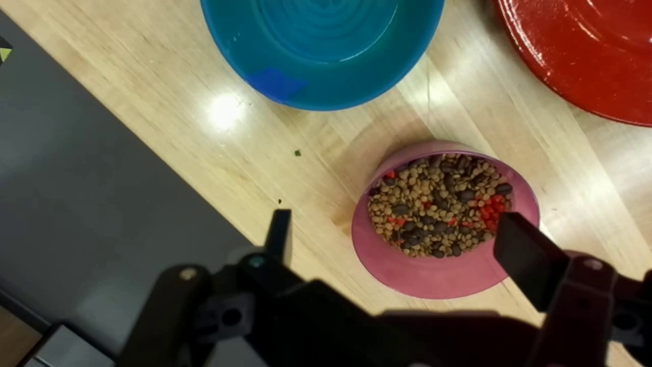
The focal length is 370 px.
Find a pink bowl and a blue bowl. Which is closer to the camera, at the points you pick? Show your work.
Pink bowl: pixel (429, 277), depth ≈ 28.8 cm
Blue bowl: pixel (322, 52), depth ≈ 23.8 cm
Compare the depths: 23.8 < 28.8
Answer: blue bowl
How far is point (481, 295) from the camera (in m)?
0.332
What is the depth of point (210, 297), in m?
0.106
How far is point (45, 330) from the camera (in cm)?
188.4
